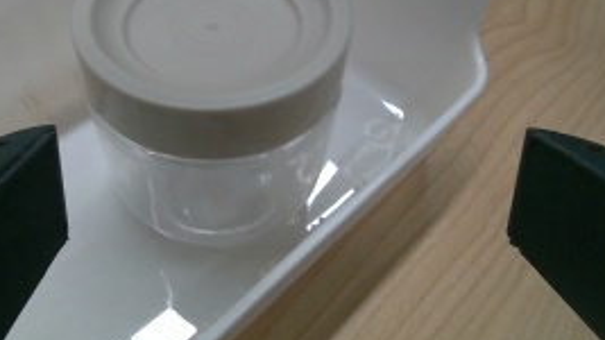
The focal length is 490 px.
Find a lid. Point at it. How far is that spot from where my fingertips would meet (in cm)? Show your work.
Where the fingertips would meet: at (286, 148), depth ≈ 11.4 cm
Lid: at (214, 30), depth ≈ 14.3 cm
Forward = object depth - fingertip depth = 14.3 - 11.4 = 2.9 cm
Right of the fingertips ≈ -1.9 cm
Down from the fingertips ≈ -3.2 cm
Straight-line distance = √(forward² + right² + down²) = √(2.9² + (-1.9)² + (-3.2)²) = 4.7 cm
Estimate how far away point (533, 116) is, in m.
0.238
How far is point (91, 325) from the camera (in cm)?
17.1
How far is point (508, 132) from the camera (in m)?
0.231
